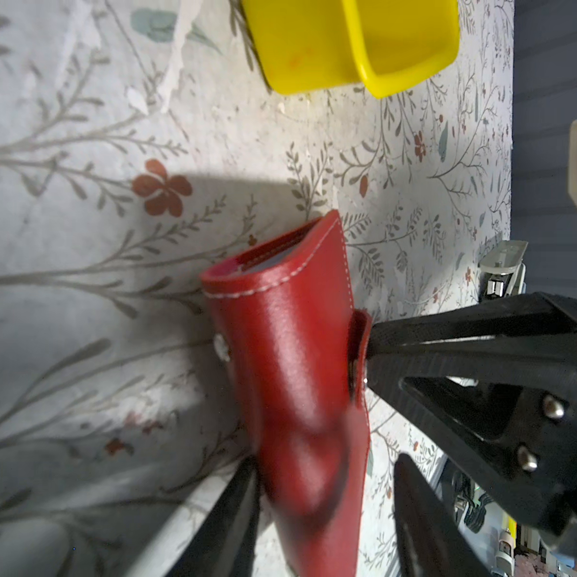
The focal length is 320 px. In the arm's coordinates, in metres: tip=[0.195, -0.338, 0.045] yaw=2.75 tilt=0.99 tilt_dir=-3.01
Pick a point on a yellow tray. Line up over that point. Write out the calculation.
Yellow tray: at (324, 43)
Where the gripper would land: (323, 476)
Error right in the picture ≈ -0.004 m
Error up in the picture ≈ 0.112 m
Picture right, in the arm's axes = (cos(yaw), sin(yaw)) = (cos(2.75), sin(2.75)) = (-0.924, 0.382)
Picture up, in the arm's axes = (-sin(yaw), cos(yaw)) = (-0.382, -0.924)
Move = error right × picture right + error up × picture up = -0.004 × (-0.924, 0.382) + 0.112 × (-0.382, -0.924) = (-0.039, -0.105) m
New position = tip + move = (0.195, -0.338) + (-0.039, -0.105) = (0.156, -0.443) m
Distance to move = √((-0.039)² + (-0.105)²) = 0.112 m
Lined up before the move (within 0.02 m)? 0.112 ≥ 0.02, so no
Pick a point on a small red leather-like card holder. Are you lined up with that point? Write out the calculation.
Small red leather-like card holder: at (292, 327)
Where the gripper would land: (323, 476)
Error right in the picture ≈ -0.020 m
Error up in the picture ≈ 0.044 m
Picture right, in the arm's axes = (cos(yaw), sin(yaw)) = (cos(2.75), sin(2.75)) = (-0.924, 0.382)
Picture up, in the arm's axes = (-sin(yaw), cos(yaw)) = (-0.382, -0.924)
Move = error right × picture right + error up × picture up = -0.020 × (-0.924, 0.382) + 0.044 × (-0.382, -0.924) = (0.002, -0.048) m
New position = tip + move = (0.195, -0.338) + (0.002, -0.048) = (0.197, -0.386) m
Distance to move = √(0.002² + (-0.048)²) = 0.048 m
Lined up (within 0.02 m)? 0.048 ≥ 0.02, so no
